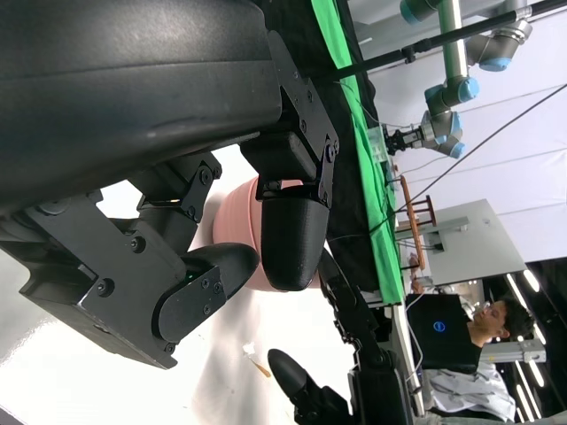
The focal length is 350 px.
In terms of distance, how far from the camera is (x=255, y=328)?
1.285 feet

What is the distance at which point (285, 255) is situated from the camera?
0.140 m

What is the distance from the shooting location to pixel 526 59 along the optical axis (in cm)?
201.5

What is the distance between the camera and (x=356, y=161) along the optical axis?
3.416ft

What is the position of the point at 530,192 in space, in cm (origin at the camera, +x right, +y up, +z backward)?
(172.6, 14.3, -248.5)

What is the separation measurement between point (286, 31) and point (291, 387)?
86.2cm

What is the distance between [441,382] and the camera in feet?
7.843

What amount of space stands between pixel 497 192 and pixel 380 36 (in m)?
1.401

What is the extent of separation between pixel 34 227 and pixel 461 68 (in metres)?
1.537

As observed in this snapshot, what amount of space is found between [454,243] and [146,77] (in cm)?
194.4

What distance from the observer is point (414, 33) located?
6.681 feet

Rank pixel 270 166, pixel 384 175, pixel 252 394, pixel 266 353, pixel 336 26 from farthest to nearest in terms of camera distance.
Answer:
pixel 384 175 > pixel 336 26 > pixel 266 353 > pixel 252 394 > pixel 270 166

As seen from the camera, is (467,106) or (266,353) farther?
(467,106)

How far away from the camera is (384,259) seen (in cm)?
122.3

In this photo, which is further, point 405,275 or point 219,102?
point 405,275

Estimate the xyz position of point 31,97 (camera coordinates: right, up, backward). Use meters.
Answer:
(-0.038, 0.017, -0.052)

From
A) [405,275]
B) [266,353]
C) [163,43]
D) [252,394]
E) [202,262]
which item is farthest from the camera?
[405,275]

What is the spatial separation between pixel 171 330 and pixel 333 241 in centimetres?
112.8

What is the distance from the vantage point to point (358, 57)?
4.426 ft

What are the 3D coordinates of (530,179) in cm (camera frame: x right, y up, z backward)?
(168.8, 23.3, -243.0)

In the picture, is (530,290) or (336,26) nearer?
(336,26)

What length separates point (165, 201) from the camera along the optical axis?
128 mm

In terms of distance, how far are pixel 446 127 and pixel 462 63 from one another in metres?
0.243
